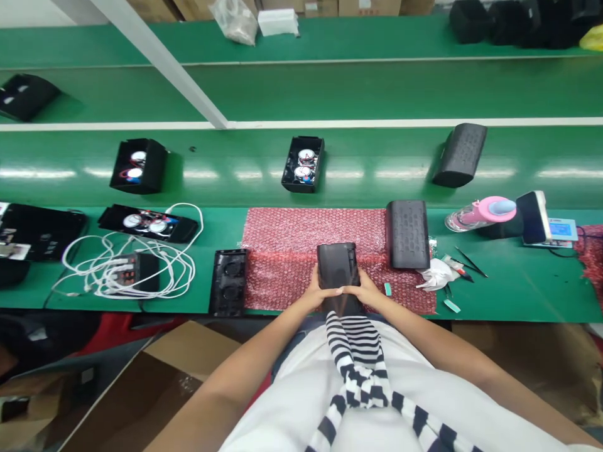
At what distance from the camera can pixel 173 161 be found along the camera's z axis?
801 mm

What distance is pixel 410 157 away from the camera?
597 millimetres

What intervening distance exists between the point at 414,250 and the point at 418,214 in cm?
11.6

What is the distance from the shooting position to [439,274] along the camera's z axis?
0.424 m

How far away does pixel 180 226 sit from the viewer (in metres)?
0.621

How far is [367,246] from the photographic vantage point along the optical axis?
53.2cm

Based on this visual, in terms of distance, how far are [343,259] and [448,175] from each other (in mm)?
432

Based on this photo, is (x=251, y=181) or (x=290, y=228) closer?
(x=290, y=228)

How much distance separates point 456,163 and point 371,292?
49.8 centimetres

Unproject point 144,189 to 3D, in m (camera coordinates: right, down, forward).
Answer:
(-0.470, -0.150, 0.731)

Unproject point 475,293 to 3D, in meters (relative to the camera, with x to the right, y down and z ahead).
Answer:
(0.460, 0.242, 0.443)

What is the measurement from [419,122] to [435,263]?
1.982 ft

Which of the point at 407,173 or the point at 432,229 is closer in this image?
the point at 432,229

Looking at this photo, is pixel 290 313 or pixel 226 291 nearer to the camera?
pixel 290 313

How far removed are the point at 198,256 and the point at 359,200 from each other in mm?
529

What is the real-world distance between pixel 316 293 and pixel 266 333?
0.126m

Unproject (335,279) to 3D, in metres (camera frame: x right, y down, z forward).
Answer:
(0.075, 0.158, 0.434)

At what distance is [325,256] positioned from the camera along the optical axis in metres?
0.456

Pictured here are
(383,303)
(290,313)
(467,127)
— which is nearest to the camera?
(383,303)

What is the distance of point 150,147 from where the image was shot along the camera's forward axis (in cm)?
74.6

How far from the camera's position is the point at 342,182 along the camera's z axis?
631 millimetres

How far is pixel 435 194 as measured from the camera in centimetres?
55.8

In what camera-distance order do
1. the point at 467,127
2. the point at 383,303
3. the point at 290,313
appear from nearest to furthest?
the point at 383,303 → the point at 290,313 → the point at 467,127
